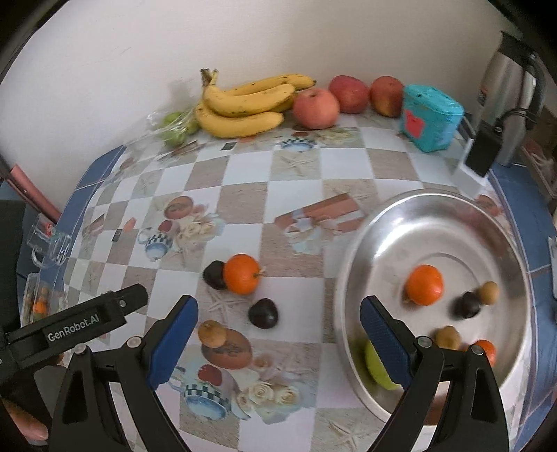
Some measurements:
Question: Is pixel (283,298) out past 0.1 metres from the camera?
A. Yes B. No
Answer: A. Yes

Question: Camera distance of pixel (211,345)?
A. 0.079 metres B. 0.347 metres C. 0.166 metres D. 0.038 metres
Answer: C. 0.166 metres

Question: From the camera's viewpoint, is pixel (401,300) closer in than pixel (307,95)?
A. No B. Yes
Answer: B. Yes

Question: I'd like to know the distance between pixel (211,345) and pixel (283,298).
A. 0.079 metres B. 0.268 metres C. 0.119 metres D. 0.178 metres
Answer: A. 0.079 metres

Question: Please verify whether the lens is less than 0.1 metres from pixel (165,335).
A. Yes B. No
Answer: A. Yes

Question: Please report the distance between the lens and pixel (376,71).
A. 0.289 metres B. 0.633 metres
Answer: A. 0.289 metres

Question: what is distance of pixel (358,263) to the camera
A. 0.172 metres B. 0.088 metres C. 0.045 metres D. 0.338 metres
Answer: A. 0.172 metres

